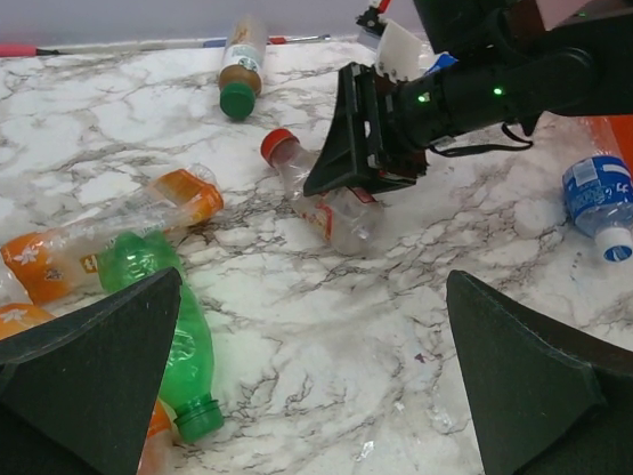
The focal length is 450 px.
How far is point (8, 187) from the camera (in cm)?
43.8
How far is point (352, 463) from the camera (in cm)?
32.4
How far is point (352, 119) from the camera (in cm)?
37.7
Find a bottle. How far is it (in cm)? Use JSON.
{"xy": [346, 215], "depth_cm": 41.8}
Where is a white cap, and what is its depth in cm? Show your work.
Pixel: (615, 241)
Endpoints: (614, 227), (614, 260)
Span in pixels = 260 - 227 = 33 px
True span ≈ 3.3 cm
Depth = focal length × true span / span in pixels = 450 × 3.3 / 33 = 45.0 cm
